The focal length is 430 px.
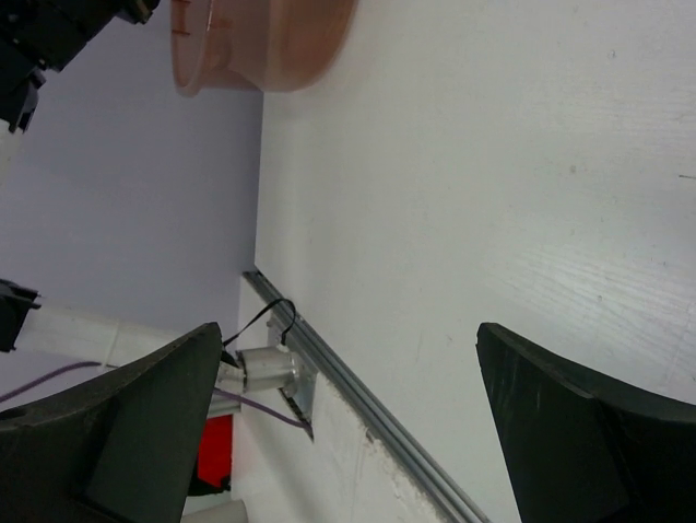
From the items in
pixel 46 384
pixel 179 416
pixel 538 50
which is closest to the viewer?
pixel 179 416

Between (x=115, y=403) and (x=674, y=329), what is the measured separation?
24.3cm

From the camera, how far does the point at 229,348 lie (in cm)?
94.4

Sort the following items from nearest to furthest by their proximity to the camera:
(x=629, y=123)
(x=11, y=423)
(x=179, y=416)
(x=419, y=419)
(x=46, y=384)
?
1. (x=11, y=423)
2. (x=179, y=416)
3. (x=629, y=123)
4. (x=419, y=419)
5. (x=46, y=384)

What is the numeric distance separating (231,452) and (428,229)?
919 mm

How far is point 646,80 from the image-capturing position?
0.715 feet

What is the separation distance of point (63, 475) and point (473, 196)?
12.11 inches

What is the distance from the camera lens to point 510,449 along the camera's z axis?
0.117 meters

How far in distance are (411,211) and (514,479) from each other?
0.302 meters

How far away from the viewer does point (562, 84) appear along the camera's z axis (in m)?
0.259

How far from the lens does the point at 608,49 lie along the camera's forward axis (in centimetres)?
23.4

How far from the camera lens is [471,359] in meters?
0.335

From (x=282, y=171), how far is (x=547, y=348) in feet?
1.696

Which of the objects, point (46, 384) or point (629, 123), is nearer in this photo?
point (629, 123)

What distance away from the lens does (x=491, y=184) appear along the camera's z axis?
0.312 metres

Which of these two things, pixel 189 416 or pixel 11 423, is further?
pixel 189 416

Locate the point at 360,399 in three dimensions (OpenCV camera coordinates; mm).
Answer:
(14, 161, 499)

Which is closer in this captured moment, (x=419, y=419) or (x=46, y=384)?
(x=419, y=419)

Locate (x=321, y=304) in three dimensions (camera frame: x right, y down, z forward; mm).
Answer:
(-35, 58, 580)

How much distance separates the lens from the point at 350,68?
48.9cm

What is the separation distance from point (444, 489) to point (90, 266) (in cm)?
69.9

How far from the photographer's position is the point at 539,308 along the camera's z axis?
0.279 meters

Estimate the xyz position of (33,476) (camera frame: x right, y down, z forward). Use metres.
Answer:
(-0.045, 0.031, 0.061)
